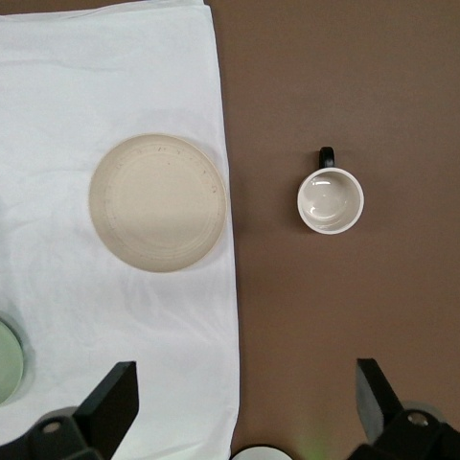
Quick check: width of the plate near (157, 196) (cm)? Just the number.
22.3
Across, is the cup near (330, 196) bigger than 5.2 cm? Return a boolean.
True
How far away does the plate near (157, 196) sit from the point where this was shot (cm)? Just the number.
61.2
